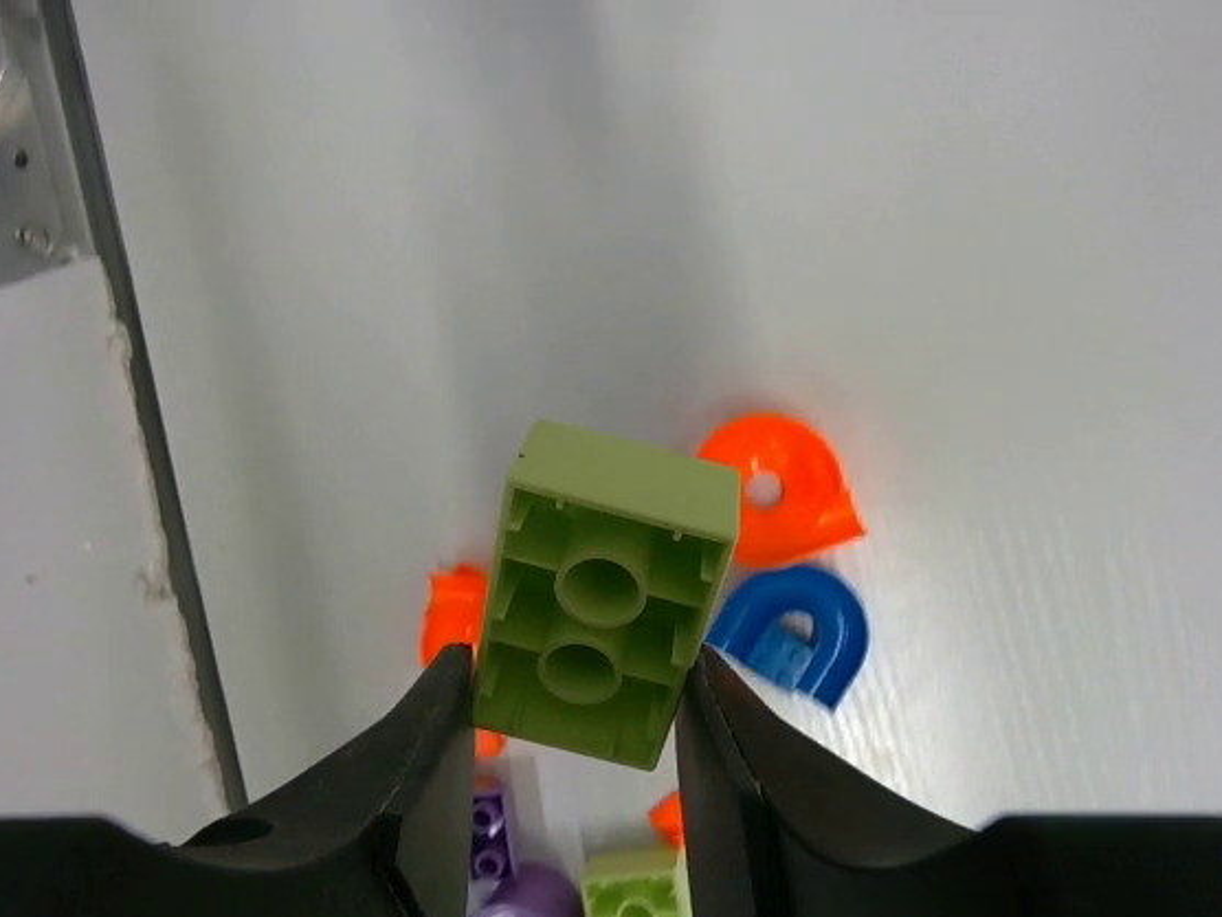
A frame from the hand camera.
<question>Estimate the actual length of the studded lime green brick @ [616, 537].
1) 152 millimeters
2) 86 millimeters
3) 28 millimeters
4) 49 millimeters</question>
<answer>4)</answer>
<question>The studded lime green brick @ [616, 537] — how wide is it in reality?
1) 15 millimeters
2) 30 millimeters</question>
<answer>2)</answer>
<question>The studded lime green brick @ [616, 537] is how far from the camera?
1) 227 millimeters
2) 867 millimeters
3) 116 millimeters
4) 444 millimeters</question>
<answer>3)</answer>
